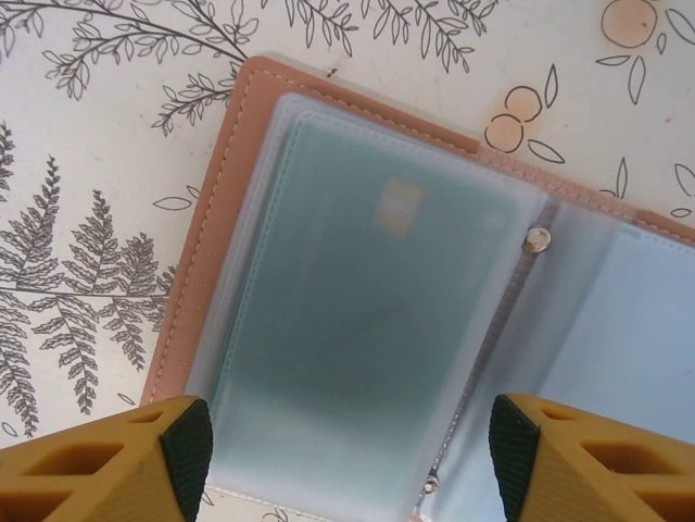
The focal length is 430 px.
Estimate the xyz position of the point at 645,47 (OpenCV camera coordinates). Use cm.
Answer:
(7.0, -5.0, 10.0)

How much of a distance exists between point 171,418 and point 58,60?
3.39 inches

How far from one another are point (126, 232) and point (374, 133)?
67 millimetres

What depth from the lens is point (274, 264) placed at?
0.325 ft

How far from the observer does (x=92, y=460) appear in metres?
0.07

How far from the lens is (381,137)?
0.309ft

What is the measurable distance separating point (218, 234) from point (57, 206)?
4.3 centimetres

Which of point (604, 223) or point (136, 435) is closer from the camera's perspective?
point (136, 435)

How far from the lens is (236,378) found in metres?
0.11

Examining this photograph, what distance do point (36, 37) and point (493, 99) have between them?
10.8cm

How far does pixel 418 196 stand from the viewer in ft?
0.32

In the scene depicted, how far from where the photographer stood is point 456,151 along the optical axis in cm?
10.3

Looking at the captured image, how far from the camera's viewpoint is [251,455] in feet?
0.37

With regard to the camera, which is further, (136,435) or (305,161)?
(305,161)

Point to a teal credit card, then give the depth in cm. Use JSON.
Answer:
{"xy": [358, 327], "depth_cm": 10.3}

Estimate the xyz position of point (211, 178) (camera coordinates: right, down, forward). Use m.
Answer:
(-0.033, -0.019, 0.102)

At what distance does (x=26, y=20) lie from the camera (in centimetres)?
9.8
